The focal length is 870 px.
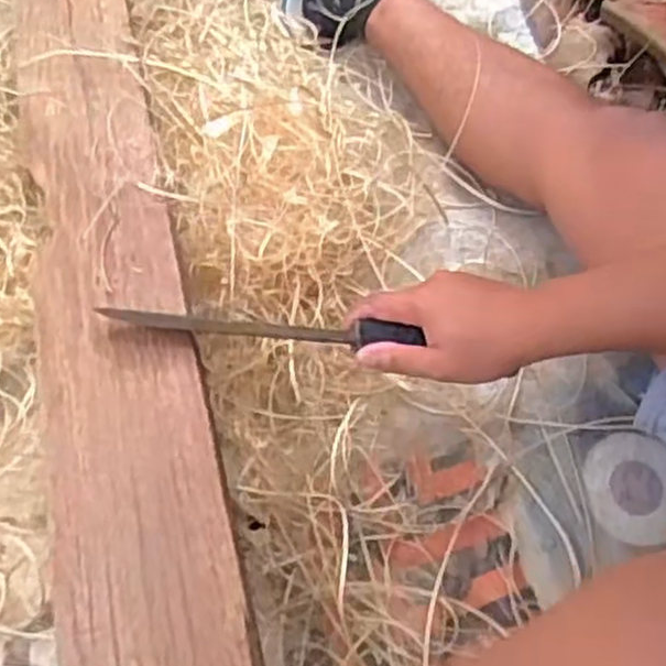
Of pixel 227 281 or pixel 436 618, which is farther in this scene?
pixel 227 281

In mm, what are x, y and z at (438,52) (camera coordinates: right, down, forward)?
(105, -280, 833)

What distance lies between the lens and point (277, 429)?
2.268ft

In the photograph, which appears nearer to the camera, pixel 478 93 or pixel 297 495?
pixel 297 495

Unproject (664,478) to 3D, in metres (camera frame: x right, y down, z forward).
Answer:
(0.261, 0.114, 0.674)

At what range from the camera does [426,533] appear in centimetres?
66.7

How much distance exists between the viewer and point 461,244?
78.0 centimetres

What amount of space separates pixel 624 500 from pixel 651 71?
1.770 ft

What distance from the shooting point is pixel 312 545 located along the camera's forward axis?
642 mm

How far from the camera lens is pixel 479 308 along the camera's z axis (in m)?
0.611

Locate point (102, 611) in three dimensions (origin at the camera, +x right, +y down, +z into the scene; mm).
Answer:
(-127, 155, 535)

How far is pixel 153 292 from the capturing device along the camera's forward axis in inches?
25.95

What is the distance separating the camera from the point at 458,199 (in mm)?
812

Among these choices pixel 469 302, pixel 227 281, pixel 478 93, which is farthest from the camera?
pixel 478 93

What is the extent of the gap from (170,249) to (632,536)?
1.366 feet

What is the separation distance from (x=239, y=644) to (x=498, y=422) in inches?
10.80

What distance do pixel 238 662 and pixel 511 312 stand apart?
0.276 meters

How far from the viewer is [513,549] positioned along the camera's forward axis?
65.8 cm

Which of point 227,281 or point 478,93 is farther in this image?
point 478,93

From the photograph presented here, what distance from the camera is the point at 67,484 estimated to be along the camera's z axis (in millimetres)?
580

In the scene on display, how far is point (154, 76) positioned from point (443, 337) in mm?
370

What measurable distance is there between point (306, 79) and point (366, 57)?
95mm

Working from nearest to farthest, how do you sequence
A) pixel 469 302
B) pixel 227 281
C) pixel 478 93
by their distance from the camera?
pixel 469 302
pixel 227 281
pixel 478 93
